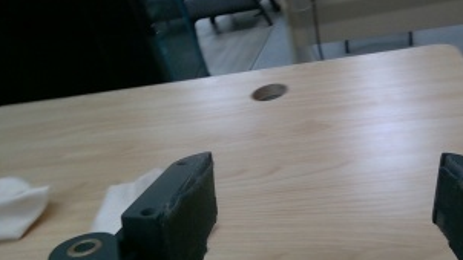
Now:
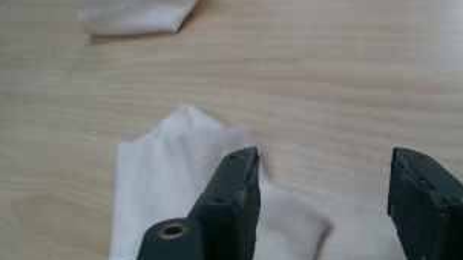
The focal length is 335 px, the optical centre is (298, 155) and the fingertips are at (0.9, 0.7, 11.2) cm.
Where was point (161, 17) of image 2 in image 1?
[6, 228]
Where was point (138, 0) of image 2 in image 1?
out of view
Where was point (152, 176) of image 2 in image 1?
out of view
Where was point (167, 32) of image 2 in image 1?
[10, 240]
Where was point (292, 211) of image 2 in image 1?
out of view
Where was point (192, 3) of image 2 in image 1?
[38, 213]
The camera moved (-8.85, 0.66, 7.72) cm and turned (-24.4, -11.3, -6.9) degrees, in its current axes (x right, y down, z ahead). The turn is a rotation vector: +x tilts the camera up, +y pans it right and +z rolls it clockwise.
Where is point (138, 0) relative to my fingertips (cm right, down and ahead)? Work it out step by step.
In image 1: out of view, so can't triangulate
Depth: about 24.6 cm
Right of the camera: about -11.9 cm
Down from the camera: about -11.5 cm
From the fingertips = (right, down, depth) - fingertips = (-11.9, -11.5, 24.6) - (0.9, 0.7, 11.2) = (-12.8, -12.2, 13.4) cm
Between the fingers? no
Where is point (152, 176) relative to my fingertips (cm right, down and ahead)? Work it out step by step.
In image 1: out of view, so can't triangulate
Depth: about 18.4 cm
Right of the camera = (x - centre x) * depth / focal length = (152 - 298) * 18.4 / 335 = -8.0 cm
Down from the camera = (y - centre y) * depth / focal length = (176 - 155) * 18.4 / 335 = 1.2 cm
From the fingertips = (right, down, depth) - fingertips = (-8.0, 1.2, 18.4) - (0.9, 0.7, 11.2) = (-8.9, 0.5, 7.2) cm
Between the fingers? no
